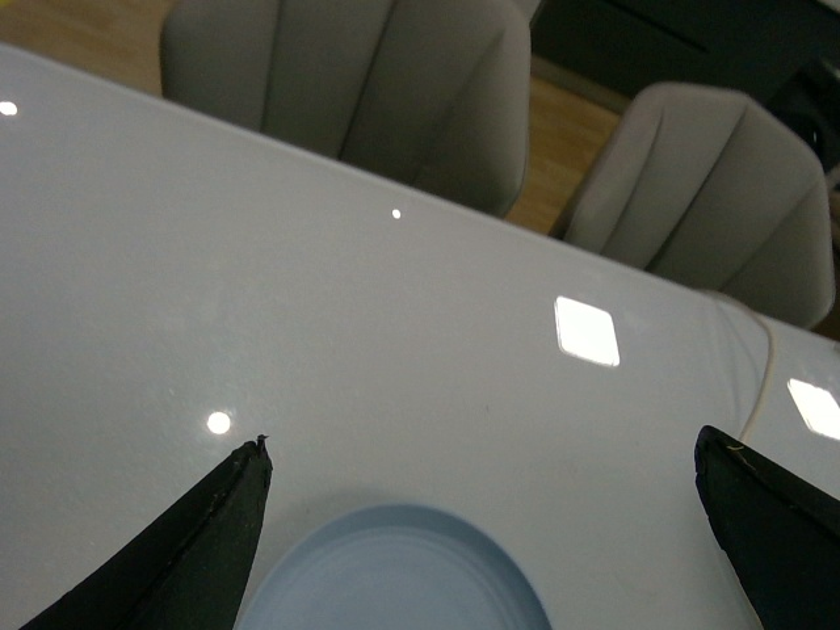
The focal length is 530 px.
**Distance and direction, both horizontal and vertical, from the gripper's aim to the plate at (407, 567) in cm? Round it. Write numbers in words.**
two centimetres to the left and twenty-four centimetres down

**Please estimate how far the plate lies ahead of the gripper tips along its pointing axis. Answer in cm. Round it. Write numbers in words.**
fourteen centimetres

